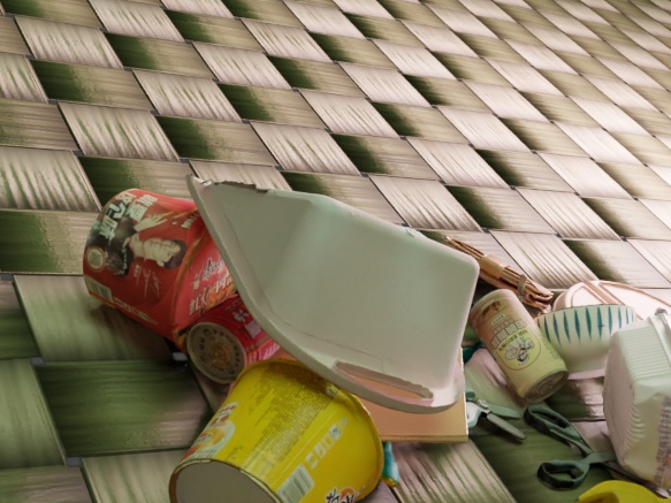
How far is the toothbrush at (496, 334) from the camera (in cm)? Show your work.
Edge pixels: (504, 293), (504, 367)
Real span parallel to the image plane ≈ 8.1 cm
Apparent span = 367 − 293 = 74 px
Focal length ≈ 1060 px
Distance = focal length × real span / apparent span = 1060 × 8.1 / 74 = 116.0 cm
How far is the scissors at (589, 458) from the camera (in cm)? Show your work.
Edge pixels: (536, 404), (620, 470)
Real span parallel to the image plane ≈ 10.8 cm
Apparent span = √((620 − 536)² + (470 − 404)²) = 107 px
Distance = focal length × real span / apparent span = 1060 × 10.8 / 107 = 107.0 cm
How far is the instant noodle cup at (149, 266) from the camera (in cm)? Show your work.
Edge pixels: (97, 216), (233, 295)
Real span parallel to the image plane ≈ 14.3 cm
Apparent span = √((233 − 97)² + (295 − 216)²) = 157 px
Distance = focal length × real span / apparent span = 1060 × 14.3 / 157 = 96.5 cm
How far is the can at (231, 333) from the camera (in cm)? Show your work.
Edge pixels: (195, 368), (255, 320)
Real span parallel to the image plane ≈ 6.9 cm
Apparent span = √((255 − 195)² + (368 − 320)²) = 77 px
Distance = focal length × real span / apparent span = 1060 × 6.9 / 77 = 95.0 cm
